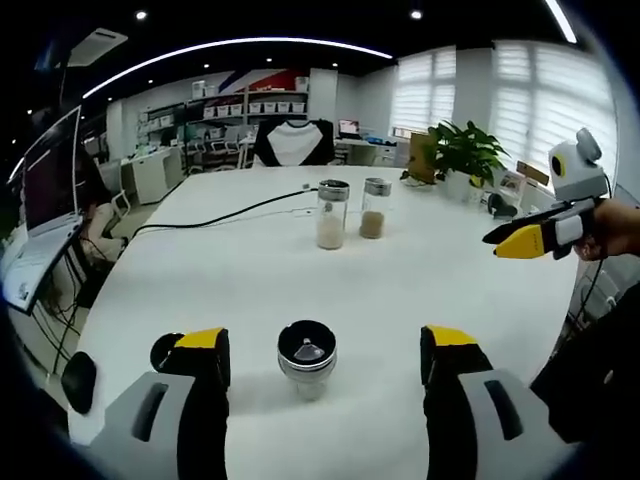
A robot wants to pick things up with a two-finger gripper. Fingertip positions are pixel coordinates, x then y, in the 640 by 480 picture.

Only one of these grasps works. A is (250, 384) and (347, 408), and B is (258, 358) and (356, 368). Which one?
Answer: B

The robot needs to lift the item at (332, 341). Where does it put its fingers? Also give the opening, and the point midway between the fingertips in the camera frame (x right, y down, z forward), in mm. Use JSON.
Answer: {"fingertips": [[268, 359], [346, 360]], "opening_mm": 65, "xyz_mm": [-16, 101, 151]}

